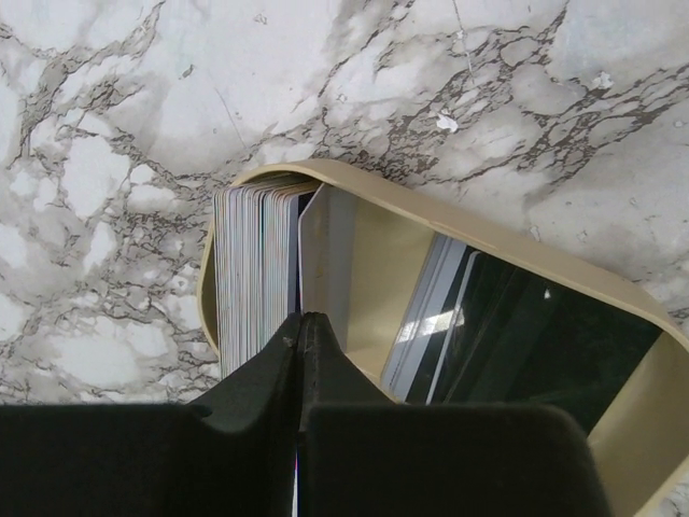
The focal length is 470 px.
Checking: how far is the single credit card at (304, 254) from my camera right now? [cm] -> 16.3 cm.
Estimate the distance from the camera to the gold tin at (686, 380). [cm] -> 16.2 cm.
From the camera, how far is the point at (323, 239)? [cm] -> 17.9 cm.
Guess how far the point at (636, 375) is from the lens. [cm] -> 18.4 cm.
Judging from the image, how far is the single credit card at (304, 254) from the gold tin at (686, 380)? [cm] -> 13.8 cm.
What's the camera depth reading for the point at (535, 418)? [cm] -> 3.4 cm.
